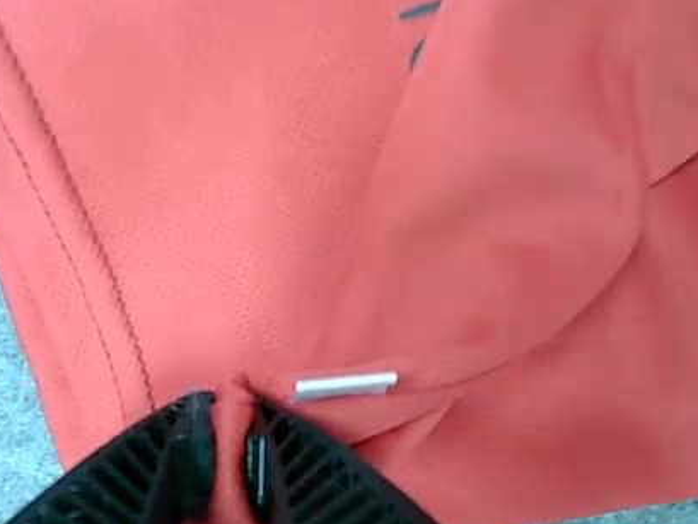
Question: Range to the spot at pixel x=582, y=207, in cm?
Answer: 13.7

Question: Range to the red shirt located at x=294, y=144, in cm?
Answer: 13.8

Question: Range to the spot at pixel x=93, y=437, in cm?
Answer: 14.8

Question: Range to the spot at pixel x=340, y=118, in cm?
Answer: 13.7

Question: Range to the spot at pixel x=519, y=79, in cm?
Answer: 13.1

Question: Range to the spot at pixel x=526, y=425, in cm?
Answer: 15.2

